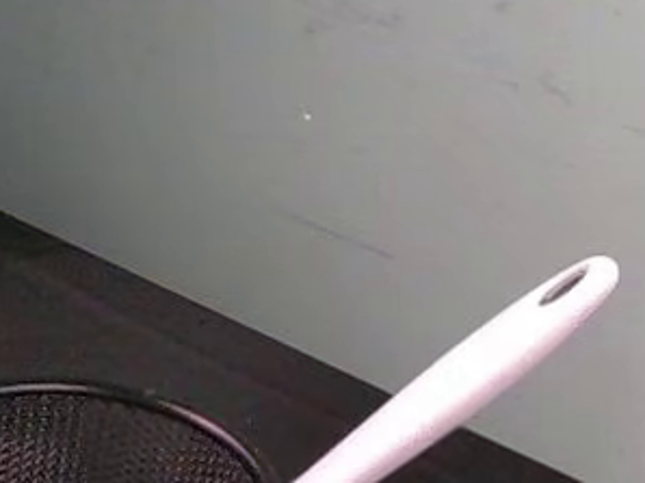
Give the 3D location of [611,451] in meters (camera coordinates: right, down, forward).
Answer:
(0.258, 0.187, 0.725)

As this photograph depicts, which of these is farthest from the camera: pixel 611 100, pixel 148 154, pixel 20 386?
pixel 148 154

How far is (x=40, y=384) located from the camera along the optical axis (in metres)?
0.205

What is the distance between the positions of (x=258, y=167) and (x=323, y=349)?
0.180 m

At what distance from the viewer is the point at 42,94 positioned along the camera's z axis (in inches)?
34.73

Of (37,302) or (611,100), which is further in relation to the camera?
(611,100)

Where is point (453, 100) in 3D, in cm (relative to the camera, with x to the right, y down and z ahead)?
(10.9, -11.4, 70.9)

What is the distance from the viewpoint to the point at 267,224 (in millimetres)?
812

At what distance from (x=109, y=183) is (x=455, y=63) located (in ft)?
1.208

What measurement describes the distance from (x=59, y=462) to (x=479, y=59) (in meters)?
0.553

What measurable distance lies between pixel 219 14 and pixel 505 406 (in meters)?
0.427

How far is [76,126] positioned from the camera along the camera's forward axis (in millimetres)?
874

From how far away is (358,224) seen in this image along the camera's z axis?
2.534 feet

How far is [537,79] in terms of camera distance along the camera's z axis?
0.675 meters

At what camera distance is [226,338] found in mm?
445

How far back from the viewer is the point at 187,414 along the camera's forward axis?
0.693 ft

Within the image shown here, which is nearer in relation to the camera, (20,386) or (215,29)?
(20,386)

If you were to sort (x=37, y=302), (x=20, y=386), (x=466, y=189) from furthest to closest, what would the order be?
(x=466, y=189), (x=37, y=302), (x=20, y=386)

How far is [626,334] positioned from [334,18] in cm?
35.9

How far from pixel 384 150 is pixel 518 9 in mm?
160

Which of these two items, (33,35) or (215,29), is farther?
(33,35)

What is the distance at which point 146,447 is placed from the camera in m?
0.214

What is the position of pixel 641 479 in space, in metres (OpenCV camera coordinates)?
(0.286, 0.213, 0.719)
